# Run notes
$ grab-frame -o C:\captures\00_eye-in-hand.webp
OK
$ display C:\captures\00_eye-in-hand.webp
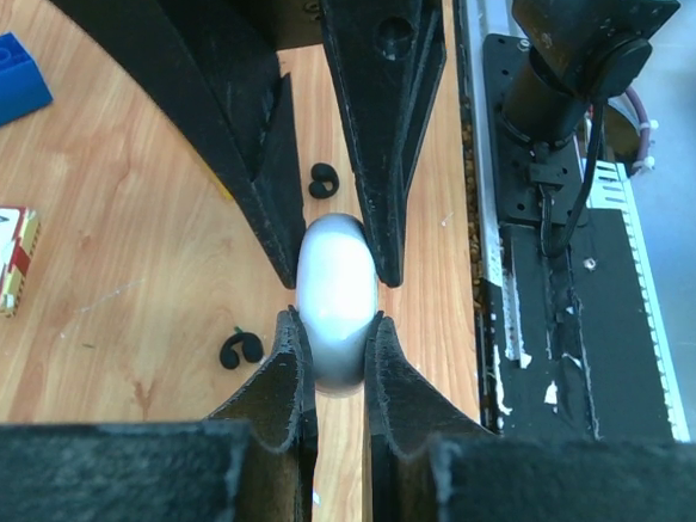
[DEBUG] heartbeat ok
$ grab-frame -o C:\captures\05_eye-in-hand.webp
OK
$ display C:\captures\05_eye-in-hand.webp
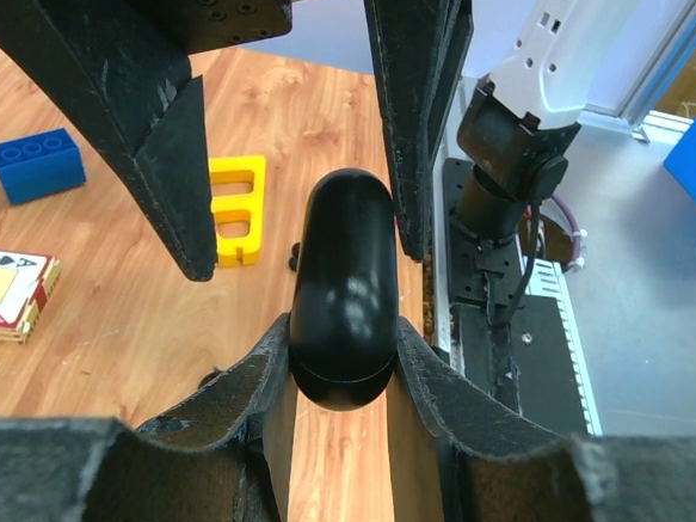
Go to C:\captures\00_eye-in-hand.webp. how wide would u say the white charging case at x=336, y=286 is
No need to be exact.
My estimate is 2 centimetres.
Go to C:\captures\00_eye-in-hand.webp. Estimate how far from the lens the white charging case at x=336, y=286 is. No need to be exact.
Roughly 14 centimetres.
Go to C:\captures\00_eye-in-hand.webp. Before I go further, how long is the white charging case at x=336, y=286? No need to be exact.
5 centimetres end to end.
